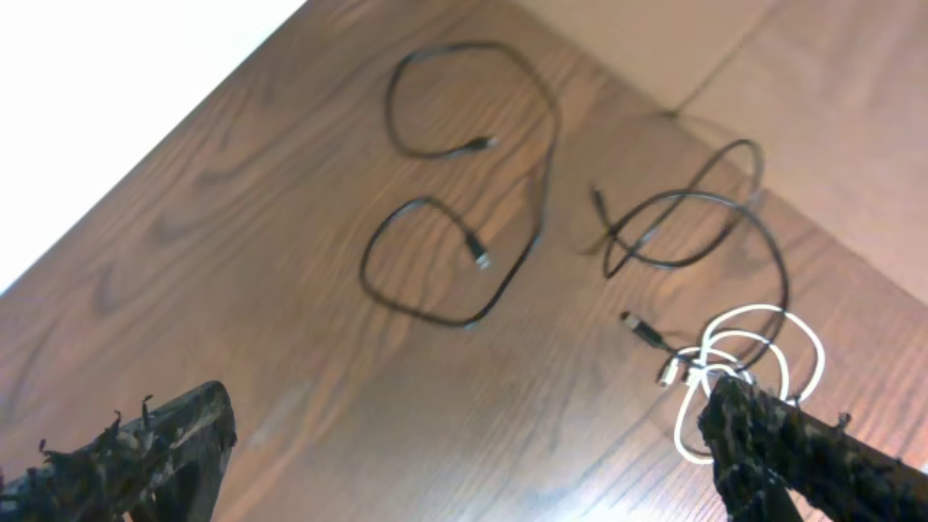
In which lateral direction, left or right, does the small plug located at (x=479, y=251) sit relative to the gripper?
Right
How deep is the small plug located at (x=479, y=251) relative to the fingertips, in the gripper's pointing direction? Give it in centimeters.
37.5 centimeters
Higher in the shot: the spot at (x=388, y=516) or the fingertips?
The fingertips
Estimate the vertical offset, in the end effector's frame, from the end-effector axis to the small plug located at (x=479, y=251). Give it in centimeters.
Down 12.4 centimeters
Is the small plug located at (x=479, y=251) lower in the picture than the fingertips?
No
